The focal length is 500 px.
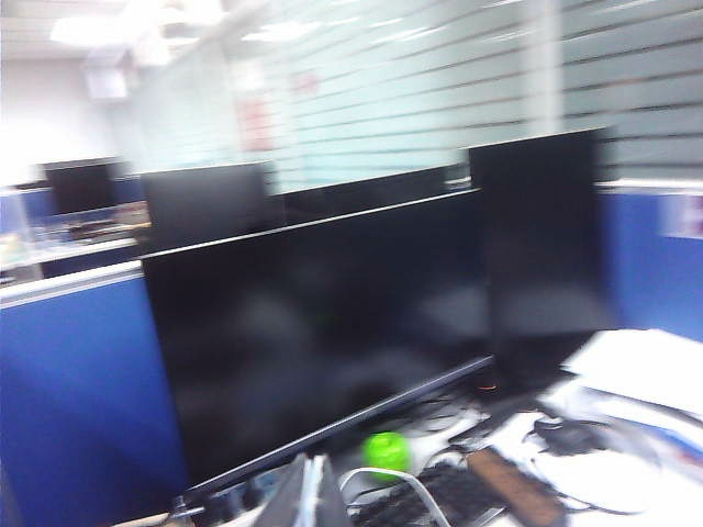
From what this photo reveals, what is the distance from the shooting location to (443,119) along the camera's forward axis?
1621 mm

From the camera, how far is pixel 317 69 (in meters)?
2.189

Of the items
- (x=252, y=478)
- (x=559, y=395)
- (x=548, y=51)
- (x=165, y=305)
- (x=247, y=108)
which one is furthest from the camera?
(x=247, y=108)

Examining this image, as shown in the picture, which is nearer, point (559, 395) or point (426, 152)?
point (559, 395)

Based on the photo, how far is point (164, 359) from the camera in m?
0.685

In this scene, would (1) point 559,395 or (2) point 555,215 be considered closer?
(2) point 555,215

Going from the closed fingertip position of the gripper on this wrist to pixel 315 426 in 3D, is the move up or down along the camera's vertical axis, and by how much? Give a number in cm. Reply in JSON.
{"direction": "down", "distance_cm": 23.3}

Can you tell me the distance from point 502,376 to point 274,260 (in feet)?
1.976

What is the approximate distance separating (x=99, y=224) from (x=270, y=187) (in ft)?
8.254

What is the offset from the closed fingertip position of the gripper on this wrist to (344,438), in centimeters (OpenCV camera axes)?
(-2.3, 30.5, 89.1)

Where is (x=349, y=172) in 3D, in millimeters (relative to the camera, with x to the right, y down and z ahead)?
(-48, -404, 2186)

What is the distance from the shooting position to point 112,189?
3240 mm

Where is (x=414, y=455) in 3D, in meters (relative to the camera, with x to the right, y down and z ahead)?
(0.105, 0.372, 0.977)

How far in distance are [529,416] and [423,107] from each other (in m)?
1.080

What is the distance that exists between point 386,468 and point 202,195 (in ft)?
2.089

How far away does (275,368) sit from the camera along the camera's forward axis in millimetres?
777

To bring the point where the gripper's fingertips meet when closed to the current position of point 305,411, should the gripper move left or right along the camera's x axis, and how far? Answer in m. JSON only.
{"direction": "left", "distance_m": 0.081}

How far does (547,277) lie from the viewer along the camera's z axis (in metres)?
1.042

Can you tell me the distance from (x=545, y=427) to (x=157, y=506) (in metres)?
0.717

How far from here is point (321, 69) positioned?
2.163 m

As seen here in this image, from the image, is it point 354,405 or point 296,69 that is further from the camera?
point 296,69

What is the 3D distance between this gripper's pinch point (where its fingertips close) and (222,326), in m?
0.656

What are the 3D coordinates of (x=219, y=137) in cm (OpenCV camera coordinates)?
(-94.9, -85.3, 335.1)

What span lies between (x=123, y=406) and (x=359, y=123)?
1.502 m

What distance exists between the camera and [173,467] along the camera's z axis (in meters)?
0.879

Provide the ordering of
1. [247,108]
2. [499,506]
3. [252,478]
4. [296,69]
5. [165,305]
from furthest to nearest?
1. [247,108]
2. [296,69]
3. [252,478]
4. [499,506]
5. [165,305]

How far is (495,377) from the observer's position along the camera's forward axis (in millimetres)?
1076
